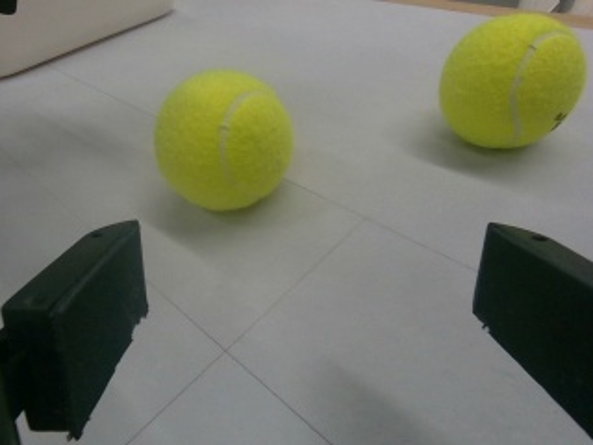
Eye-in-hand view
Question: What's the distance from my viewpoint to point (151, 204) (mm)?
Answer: about 217 mm

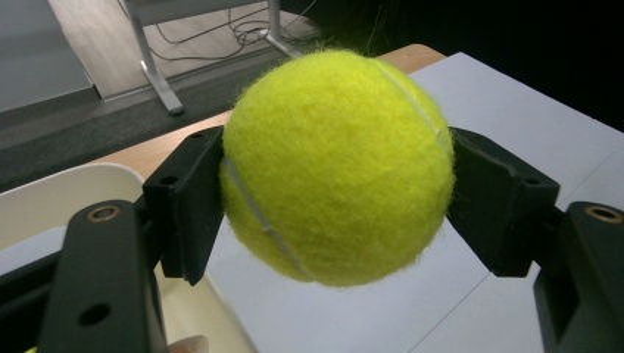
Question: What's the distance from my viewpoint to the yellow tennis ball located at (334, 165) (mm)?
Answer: about 80 mm

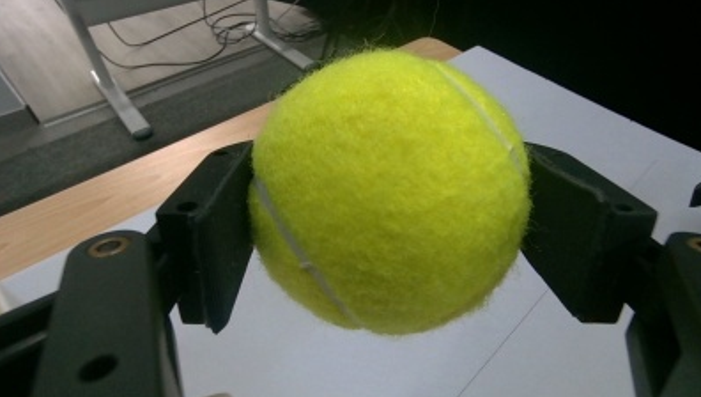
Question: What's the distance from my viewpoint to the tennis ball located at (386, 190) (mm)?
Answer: about 80 mm

